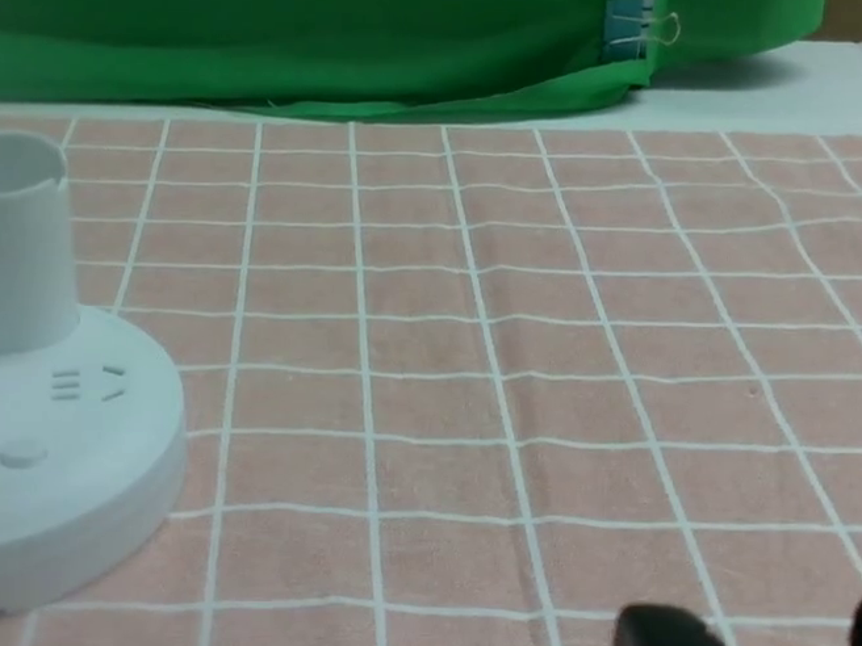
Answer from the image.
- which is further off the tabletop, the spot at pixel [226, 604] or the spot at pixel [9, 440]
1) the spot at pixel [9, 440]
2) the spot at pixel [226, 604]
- 1) the spot at pixel [9, 440]
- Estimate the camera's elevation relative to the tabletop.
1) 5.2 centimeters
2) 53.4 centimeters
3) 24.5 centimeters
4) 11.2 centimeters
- 3) 24.5 centimeters
